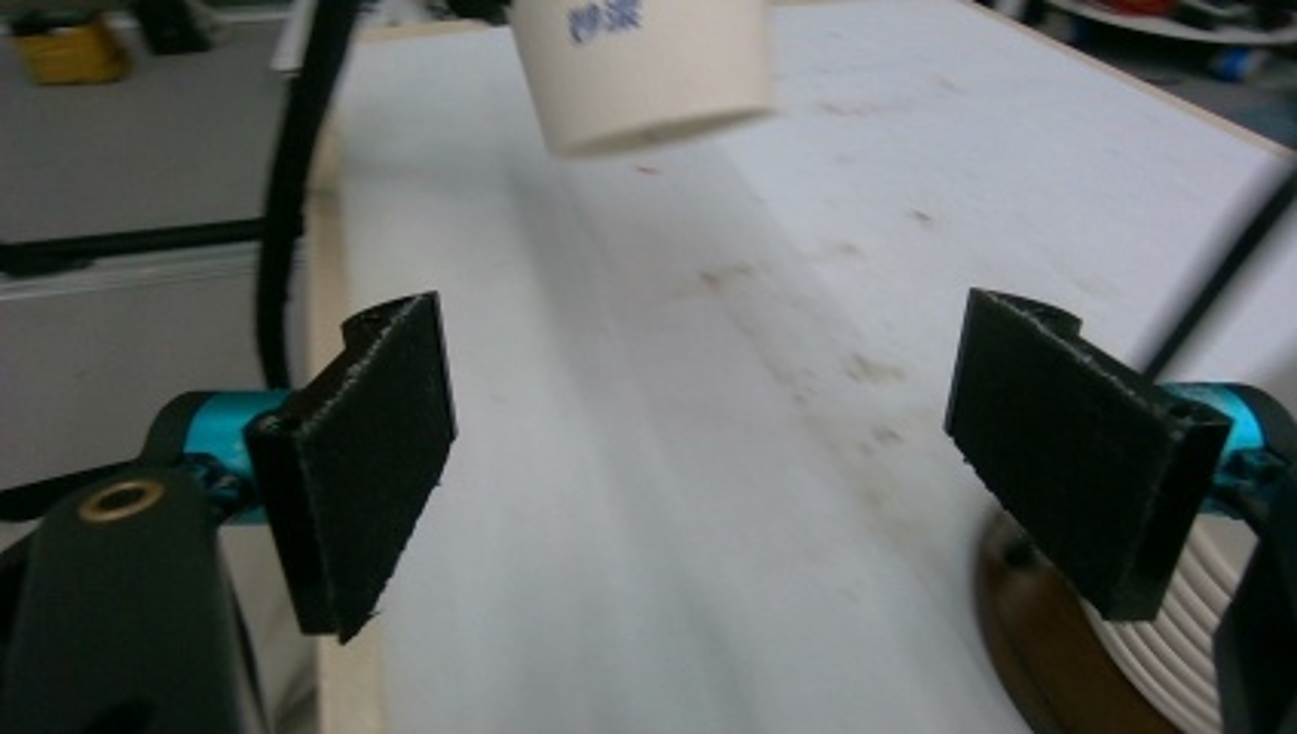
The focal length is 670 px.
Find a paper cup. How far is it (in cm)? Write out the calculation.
Position in the image: (646, 68)
Endpoints: (527, 77), (769, 77)
Size in the image = 769 − 527 = 242 px
Actual size ≈ 5.4 cm
Depth = focal length × actual size ÷ size in the image = 670 × 5.4 ÷ 242 = 15.0 cm
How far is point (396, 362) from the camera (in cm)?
8.6
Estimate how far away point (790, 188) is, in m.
0.33
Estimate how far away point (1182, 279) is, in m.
0.29
